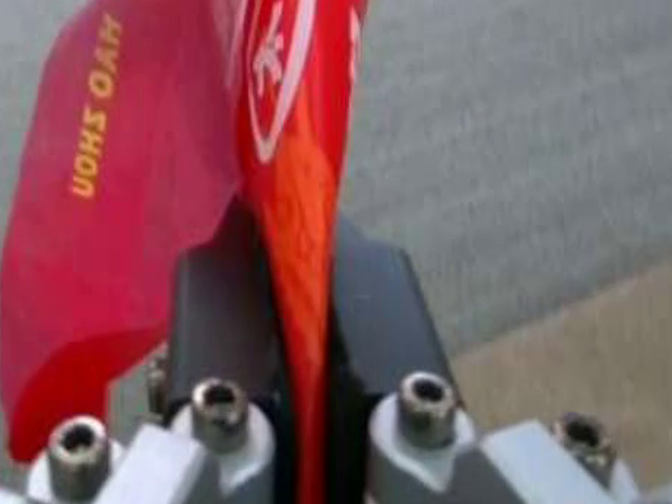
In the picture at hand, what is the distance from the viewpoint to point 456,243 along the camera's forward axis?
2.843 ft

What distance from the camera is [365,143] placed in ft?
3.277

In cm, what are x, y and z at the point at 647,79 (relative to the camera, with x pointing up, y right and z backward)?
(19.4, 45.6, -113.2)

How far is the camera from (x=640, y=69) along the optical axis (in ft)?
3.783

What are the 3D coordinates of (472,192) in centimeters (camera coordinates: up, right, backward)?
(5.7, 16.8, -93.4)

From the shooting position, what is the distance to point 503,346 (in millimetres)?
750

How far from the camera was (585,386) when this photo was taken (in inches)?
28.20

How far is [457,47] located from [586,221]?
0.392 m

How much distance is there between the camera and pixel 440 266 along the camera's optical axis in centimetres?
83.4

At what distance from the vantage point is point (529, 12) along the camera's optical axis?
129.3 cm

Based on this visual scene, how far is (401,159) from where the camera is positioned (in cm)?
97.8

